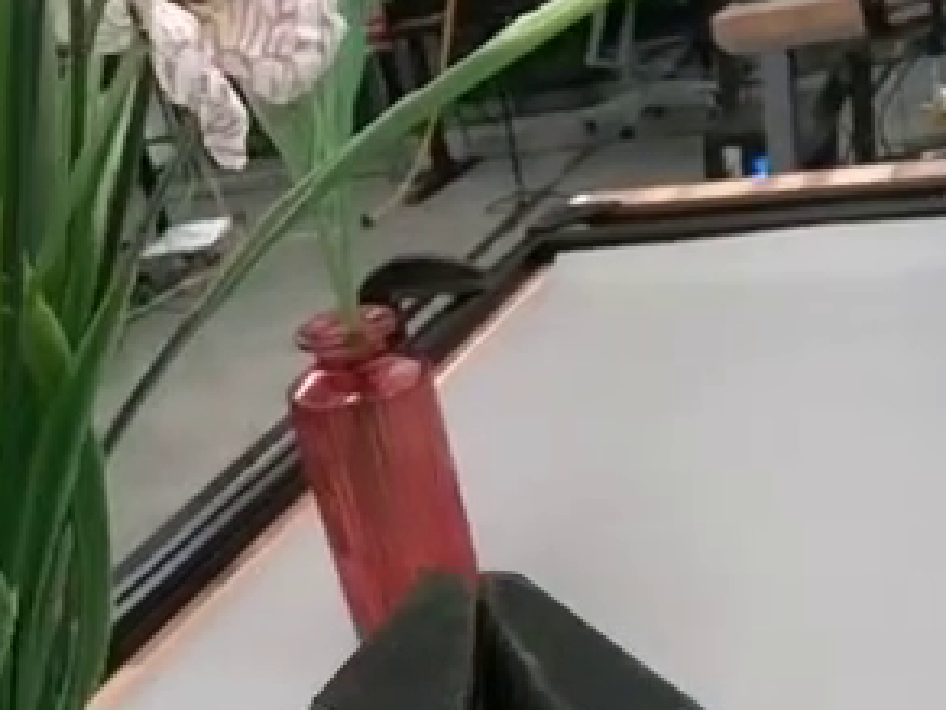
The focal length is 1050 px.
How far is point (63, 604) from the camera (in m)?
0.128
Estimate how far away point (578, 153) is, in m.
4.583
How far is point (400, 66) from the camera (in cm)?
487.6
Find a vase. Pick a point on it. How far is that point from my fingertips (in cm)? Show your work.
Where the fingertips would meet: pixel (471, 625), depth ≈ 11.0 cm
Vase: pixel (367, 403), depth ≈ 34.5 cm
Ahead = object depth - fingertip depth = 34.5 - 11.0 = 23.5 cm
Right of the fingertips ≈ -1.2 cm
Down from the fingertips ≈ -3.2 cm
Distance = √(ahead² + right² + down²) = √(23.5² + (-1.2)² + (-3.2)²) = 23.7 cm
